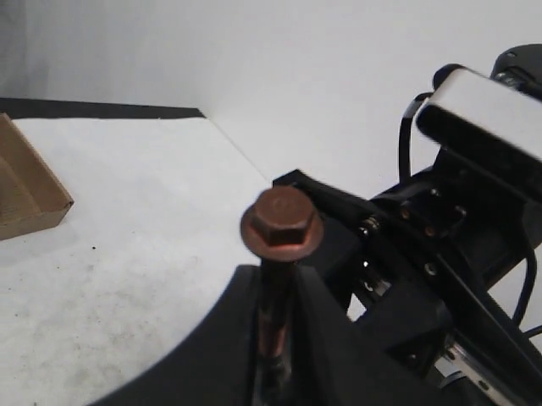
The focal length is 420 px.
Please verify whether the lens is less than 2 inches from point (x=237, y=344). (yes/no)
no
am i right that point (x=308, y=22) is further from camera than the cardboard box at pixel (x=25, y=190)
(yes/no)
yes
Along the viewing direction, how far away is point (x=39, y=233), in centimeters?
46.1 centimeters from the camera.
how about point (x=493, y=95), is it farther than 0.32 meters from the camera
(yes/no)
no
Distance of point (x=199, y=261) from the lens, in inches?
I'd estimate 23.1 inches.
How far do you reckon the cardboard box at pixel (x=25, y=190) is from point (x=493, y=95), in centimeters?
Around 49.8 centimeters.
